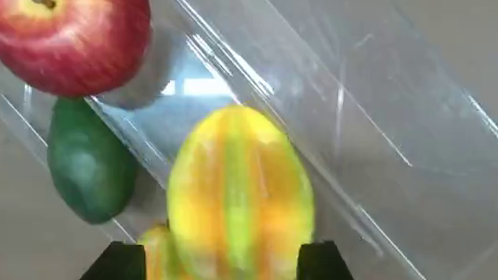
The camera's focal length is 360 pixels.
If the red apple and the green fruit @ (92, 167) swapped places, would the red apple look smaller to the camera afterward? Yes
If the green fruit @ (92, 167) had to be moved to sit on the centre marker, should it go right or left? Right
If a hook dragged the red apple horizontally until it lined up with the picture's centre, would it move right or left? Right
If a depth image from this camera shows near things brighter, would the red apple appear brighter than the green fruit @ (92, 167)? Yes
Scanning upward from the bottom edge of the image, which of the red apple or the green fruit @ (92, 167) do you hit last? The red apple
